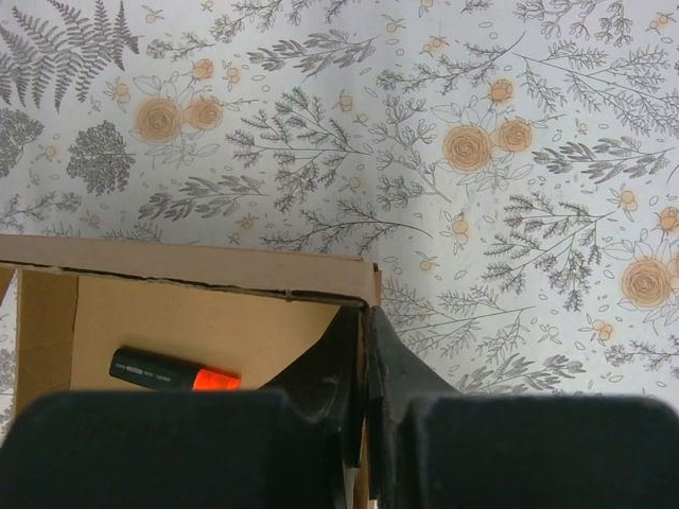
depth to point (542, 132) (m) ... 0.371
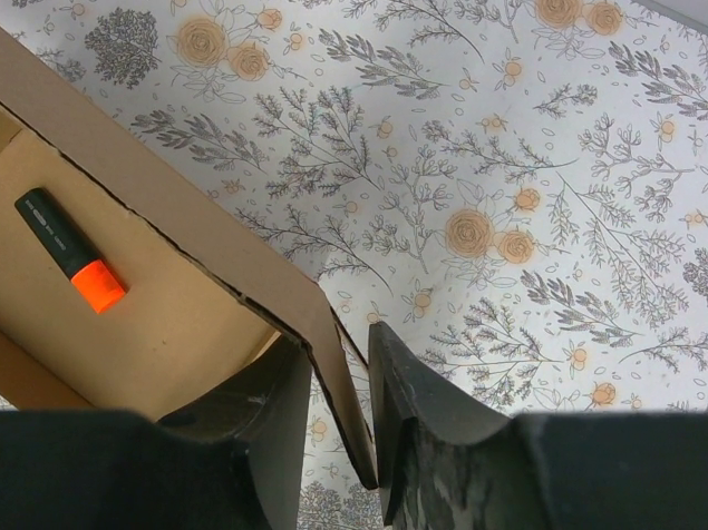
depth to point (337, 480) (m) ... 0.386
